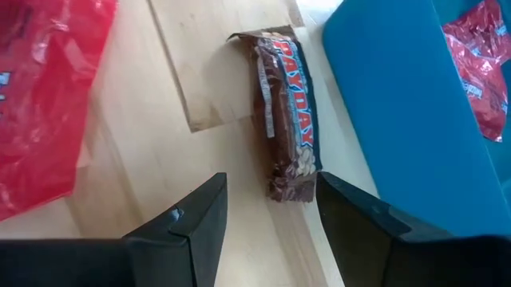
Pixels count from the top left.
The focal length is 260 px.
Would a person carrying the blue plastic bin at <400, 104> over to the dark brown PayDay mini bar at <288, 119> have to move it toward the right or the left side of the photo? Answer: Left
Should the gripper move up or down in the image if it needs to get away from the dark brown PayDay mini bar at <288, 119>? Answer: Down
Down or up — which way should the gripper shift in the frame to approach the blue plastic bin at <400, 104>? Answer: Up
If the gripper moves 17 mm straight forward, do its fingertips overshoot the position level with the blue plastic bin at <400, 104>? (Y/N) Answer: N
